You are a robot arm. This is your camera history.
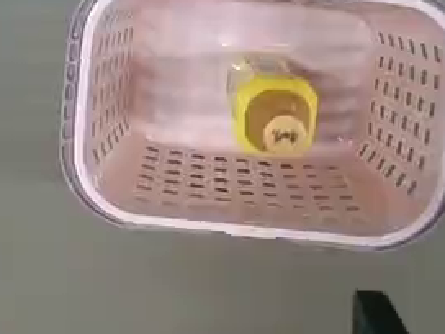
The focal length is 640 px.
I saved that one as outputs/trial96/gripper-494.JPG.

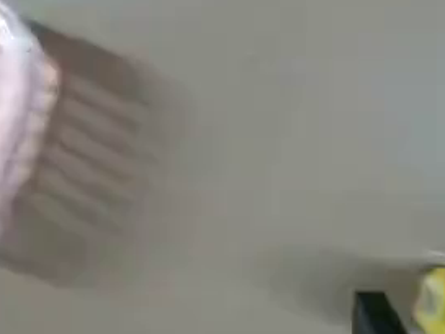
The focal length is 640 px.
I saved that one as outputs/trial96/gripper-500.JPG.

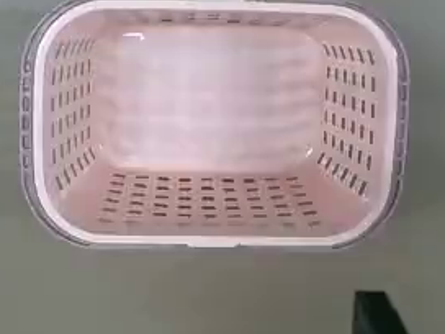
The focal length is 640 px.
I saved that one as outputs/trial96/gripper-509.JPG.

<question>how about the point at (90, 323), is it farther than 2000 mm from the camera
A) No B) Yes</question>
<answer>A</answer>
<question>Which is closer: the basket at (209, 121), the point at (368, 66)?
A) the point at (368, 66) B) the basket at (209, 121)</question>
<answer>A</answer>
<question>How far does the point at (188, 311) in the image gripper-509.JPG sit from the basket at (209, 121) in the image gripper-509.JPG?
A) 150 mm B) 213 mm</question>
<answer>B</answer>
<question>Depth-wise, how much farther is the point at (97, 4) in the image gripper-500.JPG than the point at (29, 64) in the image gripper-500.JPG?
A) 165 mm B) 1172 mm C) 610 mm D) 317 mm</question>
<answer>A</answer>
